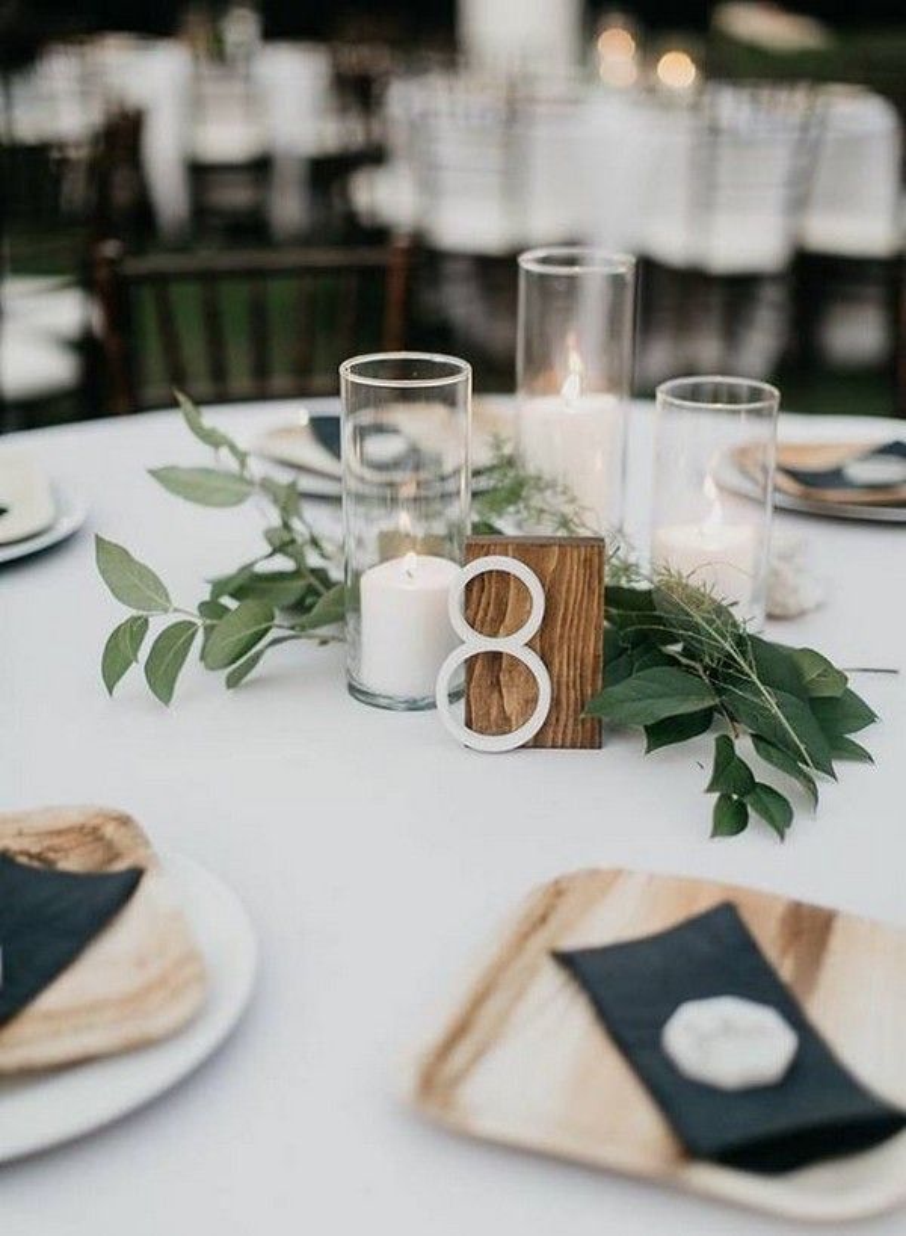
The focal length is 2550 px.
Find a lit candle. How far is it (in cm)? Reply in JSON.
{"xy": [574, 440], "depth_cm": 195.5}
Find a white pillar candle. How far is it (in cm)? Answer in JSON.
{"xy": [405, 624], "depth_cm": 170.1}
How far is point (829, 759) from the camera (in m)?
1.614
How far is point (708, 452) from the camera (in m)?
1.834
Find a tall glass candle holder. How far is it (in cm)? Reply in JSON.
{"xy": [403, 519], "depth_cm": 173.2}
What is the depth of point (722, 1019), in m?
1.324
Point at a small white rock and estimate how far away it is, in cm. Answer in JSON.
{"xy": [730, 1043], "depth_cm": 130.9}
